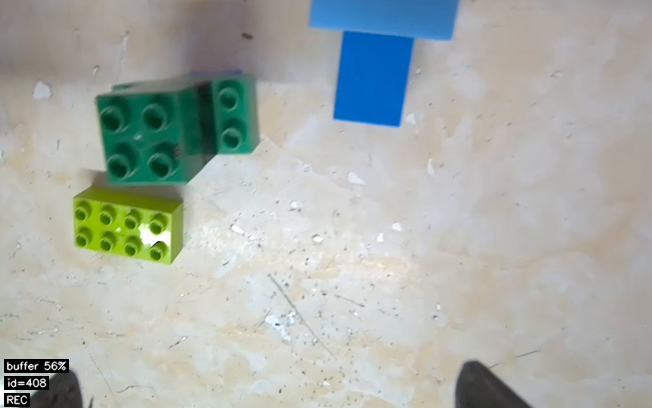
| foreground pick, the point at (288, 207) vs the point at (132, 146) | The point at (132, 146) |
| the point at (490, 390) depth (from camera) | 93 millimeters |
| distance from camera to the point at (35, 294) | 279 millimeters |
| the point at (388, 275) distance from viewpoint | 259 millimeters |
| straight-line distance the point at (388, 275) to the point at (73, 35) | 231 millimeters |
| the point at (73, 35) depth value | 218 millimeters |
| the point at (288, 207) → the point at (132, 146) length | 120 millimeters |
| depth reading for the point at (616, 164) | 233 millimeters |
